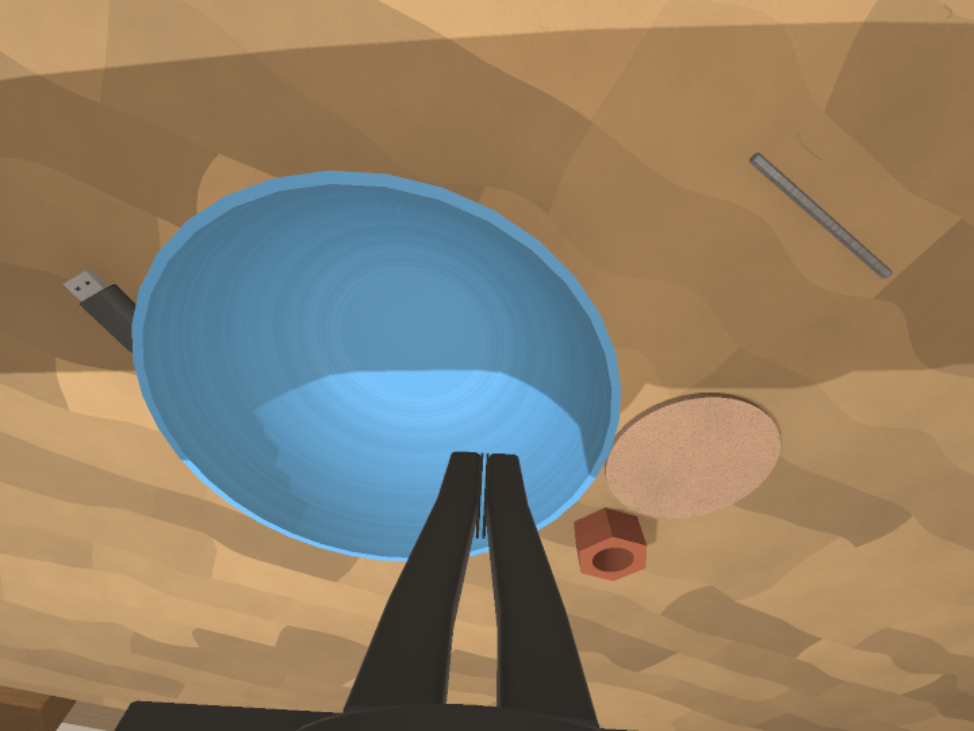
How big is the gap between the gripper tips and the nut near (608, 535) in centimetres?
The nut near (608, 535) is 15.1 centimetres away.
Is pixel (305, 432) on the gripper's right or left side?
Left, no doubt.
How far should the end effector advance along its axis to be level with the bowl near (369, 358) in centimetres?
Still 7.7 centimetres.
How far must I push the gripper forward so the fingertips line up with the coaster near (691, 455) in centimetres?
Close to 7.9 centimetres.
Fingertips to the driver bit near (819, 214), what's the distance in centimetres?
That's about 15.6 centimetres.
